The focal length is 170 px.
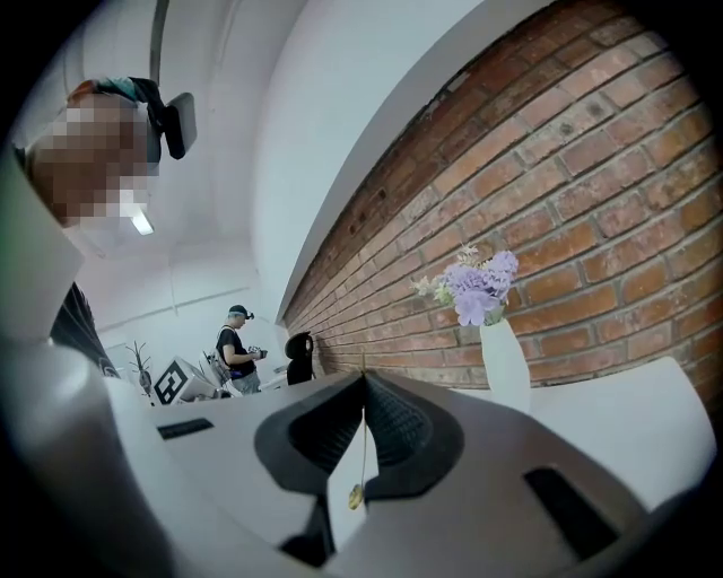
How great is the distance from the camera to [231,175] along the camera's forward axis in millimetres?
1633

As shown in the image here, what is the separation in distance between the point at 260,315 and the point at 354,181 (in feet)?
9.01

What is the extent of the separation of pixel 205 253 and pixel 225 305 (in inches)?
43.21

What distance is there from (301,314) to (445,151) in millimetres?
1624

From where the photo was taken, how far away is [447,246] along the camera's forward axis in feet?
1.26

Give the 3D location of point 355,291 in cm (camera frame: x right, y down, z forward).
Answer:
(-3.4, 1.3, 75.1)

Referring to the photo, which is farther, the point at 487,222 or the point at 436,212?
the point at 436,212

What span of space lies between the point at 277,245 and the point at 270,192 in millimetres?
392

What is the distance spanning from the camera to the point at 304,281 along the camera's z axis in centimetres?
127.9

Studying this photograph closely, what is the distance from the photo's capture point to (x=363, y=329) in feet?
2.53

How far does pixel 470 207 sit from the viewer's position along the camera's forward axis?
31.8 centimetres

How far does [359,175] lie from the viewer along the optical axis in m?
0.46

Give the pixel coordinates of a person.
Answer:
(237, 349)

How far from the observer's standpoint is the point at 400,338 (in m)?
0.59

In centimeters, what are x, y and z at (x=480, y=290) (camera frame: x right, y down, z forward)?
(15.9, 0.2, 20.4)

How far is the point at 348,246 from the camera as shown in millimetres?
713

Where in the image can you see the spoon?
[356,498]

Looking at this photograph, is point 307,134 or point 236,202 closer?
point 307,134

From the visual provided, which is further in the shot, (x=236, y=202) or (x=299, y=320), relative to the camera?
(x=236, y=202)
